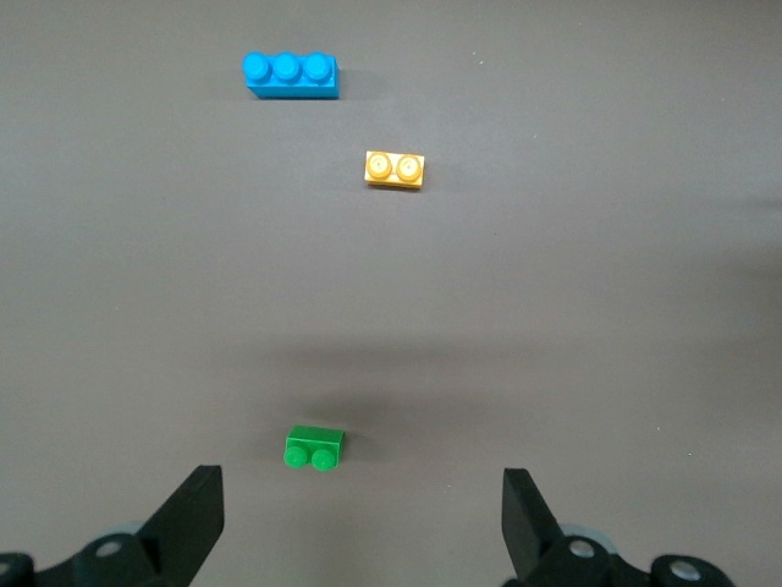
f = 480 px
### if the gripper shifts left, is it moving away from the blue brick at pixel column 286, row 73?
No.

### Can you tell me whether the green two-stud brick at pixel column 313, row 445 is within 30 inches of the gripper's fingertips in a straight line?
Yes.

### Is the yellow block at pixel column 395, row 170 more than 30 inches from the gripper's fingertips in a straight line?
No.

